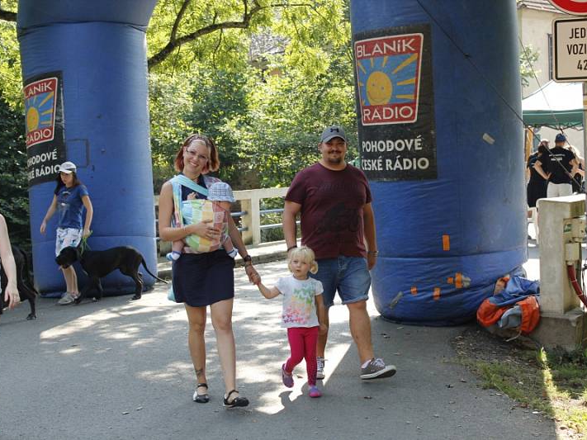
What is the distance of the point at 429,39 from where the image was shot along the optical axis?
8440 mm

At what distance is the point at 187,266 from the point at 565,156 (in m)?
11.0

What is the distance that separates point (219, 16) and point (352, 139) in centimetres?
958

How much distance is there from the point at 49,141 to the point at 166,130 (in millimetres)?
15134

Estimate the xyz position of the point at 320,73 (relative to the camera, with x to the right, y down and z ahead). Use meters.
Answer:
(0.63, -3.39, 21.13)

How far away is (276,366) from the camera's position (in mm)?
7484

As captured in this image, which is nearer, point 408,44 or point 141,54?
point 408,44

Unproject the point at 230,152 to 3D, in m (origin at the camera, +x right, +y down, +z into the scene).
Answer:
(-1.86, -2.01, 27.20)

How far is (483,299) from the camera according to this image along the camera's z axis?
28.3 feet

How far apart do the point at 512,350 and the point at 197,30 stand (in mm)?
11673

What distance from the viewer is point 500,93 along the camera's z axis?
8739 millimetres

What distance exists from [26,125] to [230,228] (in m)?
6.85

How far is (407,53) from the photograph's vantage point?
8.51m

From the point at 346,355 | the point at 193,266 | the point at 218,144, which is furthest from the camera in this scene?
the point at 218,144

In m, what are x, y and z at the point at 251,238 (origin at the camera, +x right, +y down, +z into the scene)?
(-0.82, 0.35, 17.86)

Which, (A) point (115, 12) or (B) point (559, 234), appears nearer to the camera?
(B) point (559, 234)

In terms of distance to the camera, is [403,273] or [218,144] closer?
[403,273]

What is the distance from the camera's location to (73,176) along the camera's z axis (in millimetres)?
11213

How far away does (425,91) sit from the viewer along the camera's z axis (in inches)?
334

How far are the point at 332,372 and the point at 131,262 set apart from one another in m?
4.95

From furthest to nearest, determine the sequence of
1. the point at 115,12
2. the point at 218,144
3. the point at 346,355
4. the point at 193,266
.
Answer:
1. the point at 218,144
2. the point at 115,12
3. the point at 346,355
4. the point at 193,266

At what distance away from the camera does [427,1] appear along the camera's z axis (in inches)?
333

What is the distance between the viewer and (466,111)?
28.0 ft
